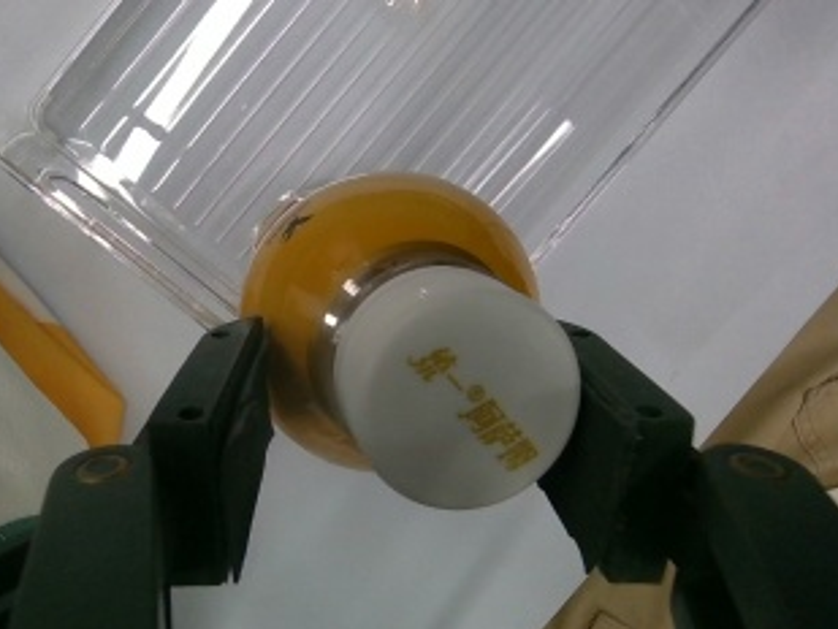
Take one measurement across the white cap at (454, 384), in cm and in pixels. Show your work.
True span ≈ 2.4 cm
Edge pixels: (374, 465), (535, 304)
Span in the image = √((535 - 374)² + (465 - 304)²) = 228 px
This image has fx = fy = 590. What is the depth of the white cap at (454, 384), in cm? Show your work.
Distance = focal length × true span / span in the image = 590 × 2.4 / 228 = 6.2 cm
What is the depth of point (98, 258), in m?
0.22
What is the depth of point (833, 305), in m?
0.33
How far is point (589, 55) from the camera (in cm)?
23.2
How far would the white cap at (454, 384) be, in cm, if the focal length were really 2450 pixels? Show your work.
Distance = focal length × true span / span in the image = 2450 × 2.4 / 228 = 25.8 cm
